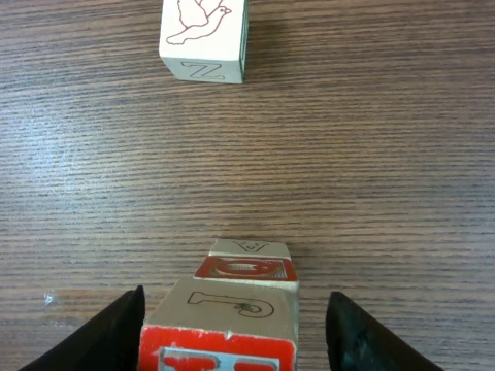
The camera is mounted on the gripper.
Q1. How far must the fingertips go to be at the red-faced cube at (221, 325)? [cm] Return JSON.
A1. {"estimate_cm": 3.1}

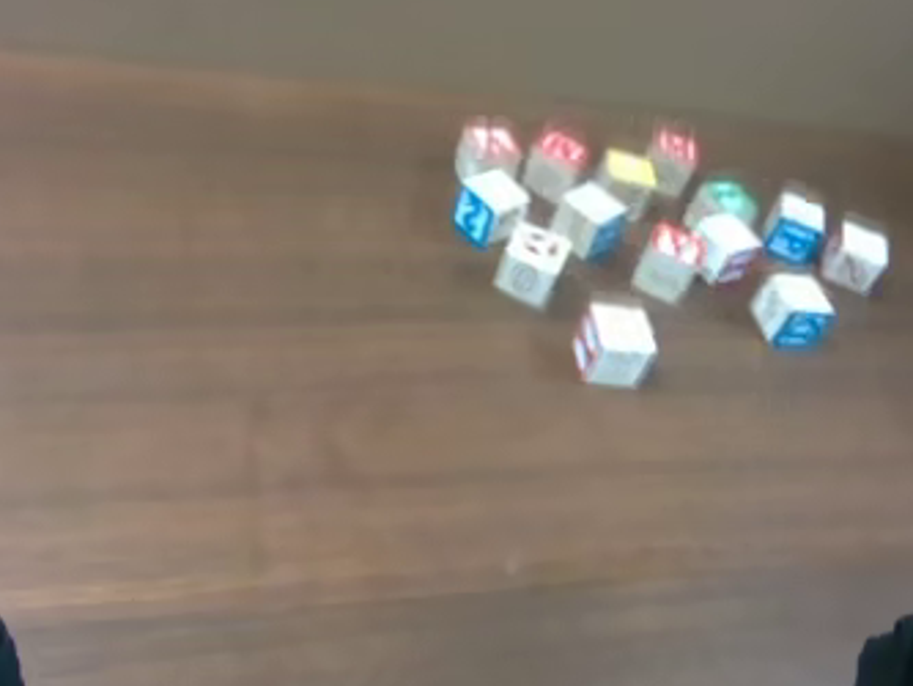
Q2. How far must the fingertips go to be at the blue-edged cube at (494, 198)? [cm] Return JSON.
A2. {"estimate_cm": 42.8}

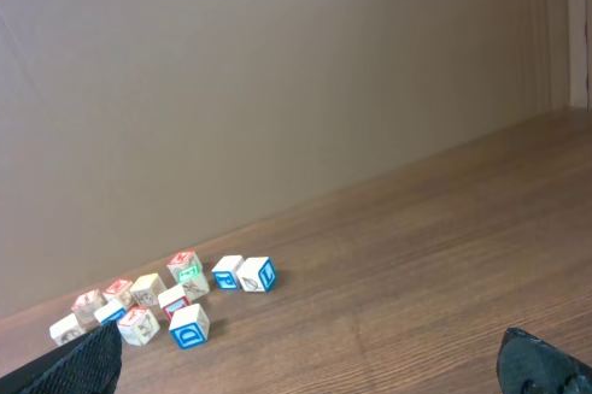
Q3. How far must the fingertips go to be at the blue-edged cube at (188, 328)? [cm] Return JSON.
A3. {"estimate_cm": 34.4}

